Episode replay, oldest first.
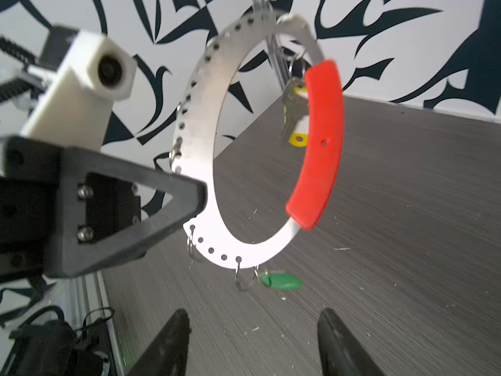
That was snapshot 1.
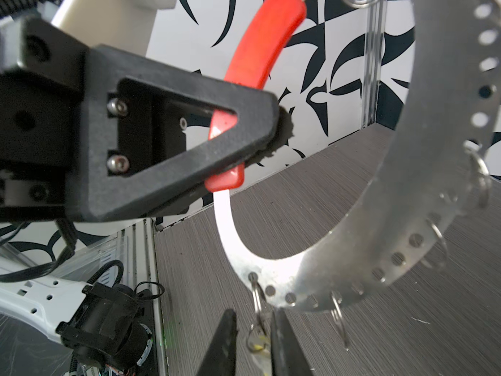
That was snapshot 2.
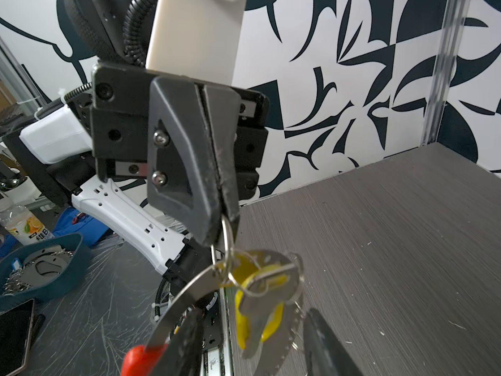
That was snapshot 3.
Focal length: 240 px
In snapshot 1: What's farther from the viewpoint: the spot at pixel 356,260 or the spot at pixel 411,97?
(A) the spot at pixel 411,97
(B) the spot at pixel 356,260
(A) the spot at pixel 411,97
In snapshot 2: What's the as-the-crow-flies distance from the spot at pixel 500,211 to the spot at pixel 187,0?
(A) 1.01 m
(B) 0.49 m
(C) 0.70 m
(C) 0.70 m
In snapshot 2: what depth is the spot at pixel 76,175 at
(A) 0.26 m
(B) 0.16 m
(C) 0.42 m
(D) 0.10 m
(D) 0.10 m
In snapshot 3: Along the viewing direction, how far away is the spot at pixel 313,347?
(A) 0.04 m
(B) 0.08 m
(B) 0.08 m
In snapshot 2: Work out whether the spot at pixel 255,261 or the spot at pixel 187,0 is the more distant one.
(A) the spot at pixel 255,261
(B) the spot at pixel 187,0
(B) the spot at pixel 187,0
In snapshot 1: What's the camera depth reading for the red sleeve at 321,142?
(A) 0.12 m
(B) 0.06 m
(A) 0.12 m
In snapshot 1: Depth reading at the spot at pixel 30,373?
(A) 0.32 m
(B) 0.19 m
(A) 0.32 m
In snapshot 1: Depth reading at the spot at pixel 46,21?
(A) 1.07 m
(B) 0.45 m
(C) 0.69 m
(B) 0.45 m
